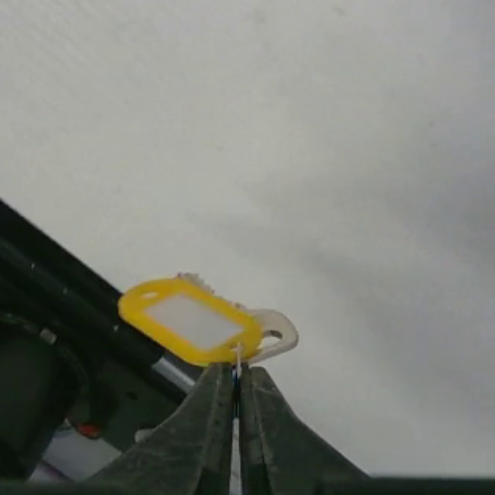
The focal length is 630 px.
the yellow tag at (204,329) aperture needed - 19 millimetres
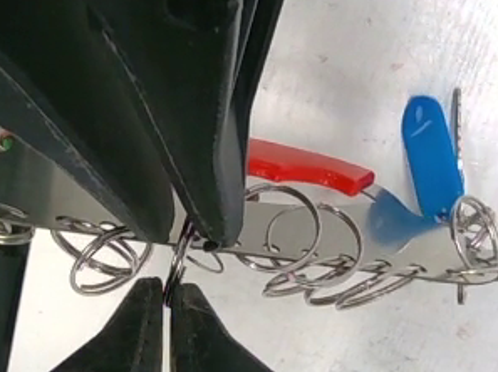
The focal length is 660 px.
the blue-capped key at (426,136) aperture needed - 16 millimetres
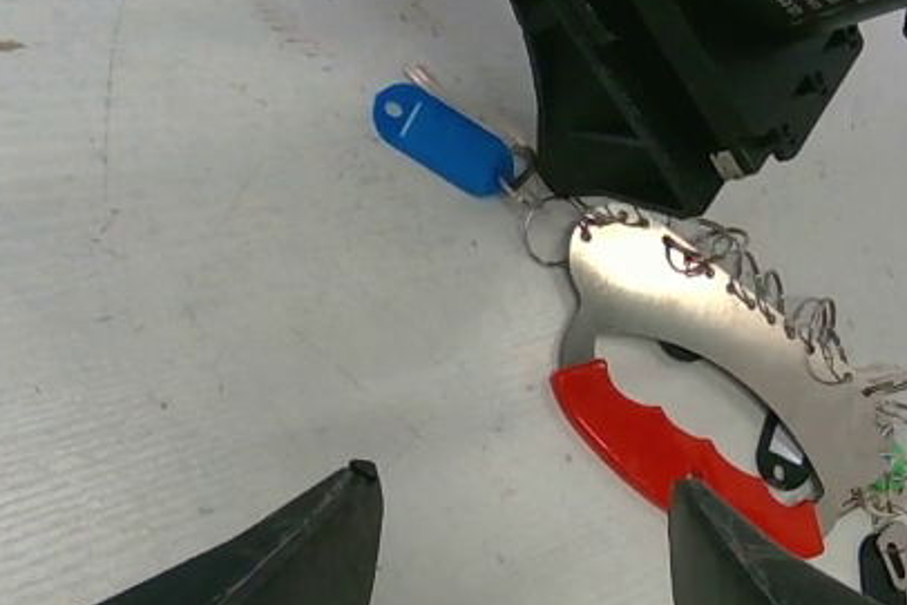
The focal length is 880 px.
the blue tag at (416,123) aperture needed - 19 millimetres
